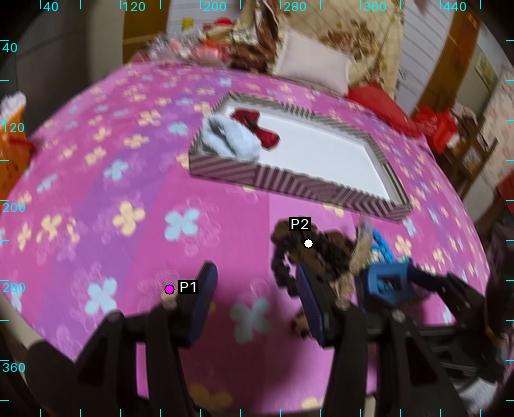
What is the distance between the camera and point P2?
18.3 centimetres.
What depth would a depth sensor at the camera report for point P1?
15.0 centimetres.
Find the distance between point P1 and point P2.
13.4 centimetres.
